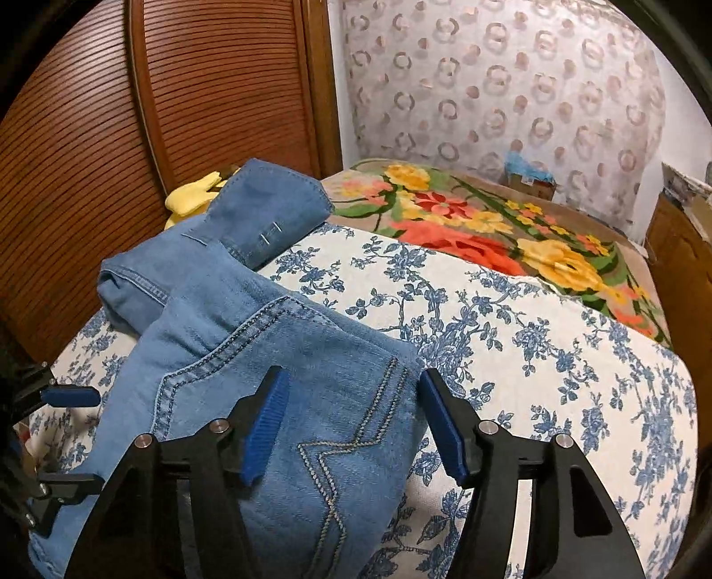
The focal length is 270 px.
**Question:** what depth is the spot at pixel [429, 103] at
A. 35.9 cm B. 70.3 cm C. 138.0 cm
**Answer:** C.

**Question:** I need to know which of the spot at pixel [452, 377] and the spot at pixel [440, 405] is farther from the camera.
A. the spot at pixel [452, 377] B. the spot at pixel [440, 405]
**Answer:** A.

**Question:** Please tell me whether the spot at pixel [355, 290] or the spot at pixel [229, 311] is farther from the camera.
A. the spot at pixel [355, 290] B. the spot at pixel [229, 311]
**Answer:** A.

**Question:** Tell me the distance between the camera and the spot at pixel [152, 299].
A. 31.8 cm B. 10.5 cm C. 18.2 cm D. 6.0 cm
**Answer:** C.

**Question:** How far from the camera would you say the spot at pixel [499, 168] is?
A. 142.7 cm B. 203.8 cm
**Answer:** A.

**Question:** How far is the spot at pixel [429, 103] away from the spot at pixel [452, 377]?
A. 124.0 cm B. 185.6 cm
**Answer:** B.

